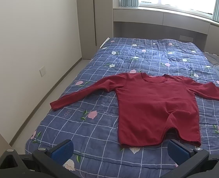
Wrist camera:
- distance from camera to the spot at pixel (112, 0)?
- 175.4 centimetres
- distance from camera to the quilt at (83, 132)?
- 54.7 centimetres
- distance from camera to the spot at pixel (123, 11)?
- 182.0 centimetres
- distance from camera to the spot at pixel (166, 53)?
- 120.5 centimetres
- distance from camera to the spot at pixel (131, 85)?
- 79.7 centimetres
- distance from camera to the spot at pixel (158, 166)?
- 40.8 centimetres
